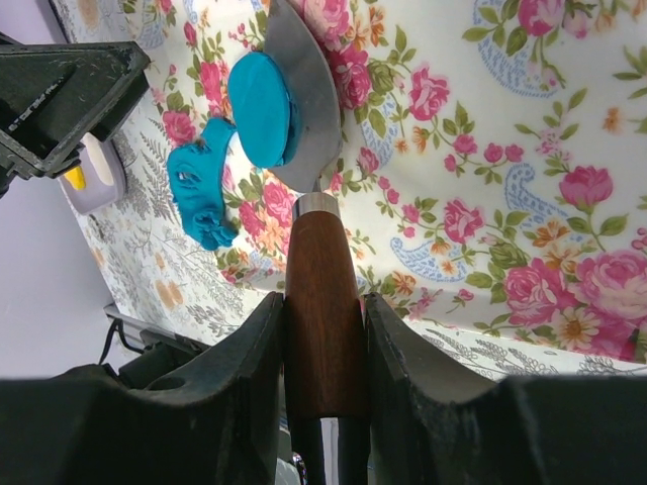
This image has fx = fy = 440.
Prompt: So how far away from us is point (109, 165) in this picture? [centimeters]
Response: 43.3 centimeters

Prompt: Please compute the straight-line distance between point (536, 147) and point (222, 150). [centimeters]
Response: 19.7 centimeters

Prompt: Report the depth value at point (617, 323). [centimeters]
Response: 15.4 centimeters

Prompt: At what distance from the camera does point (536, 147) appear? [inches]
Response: 5.9 inches

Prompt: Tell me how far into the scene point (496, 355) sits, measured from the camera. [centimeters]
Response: 20.1 centimeters

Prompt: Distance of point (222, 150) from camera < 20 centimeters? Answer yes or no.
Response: No

